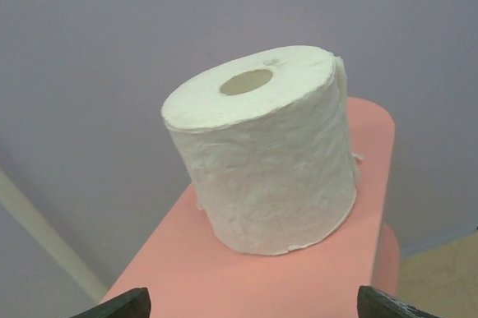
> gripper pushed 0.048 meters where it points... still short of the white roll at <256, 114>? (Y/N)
Y.
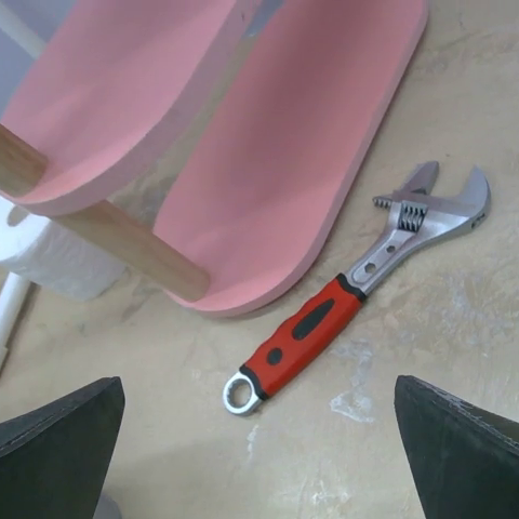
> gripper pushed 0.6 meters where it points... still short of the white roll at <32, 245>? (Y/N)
N.
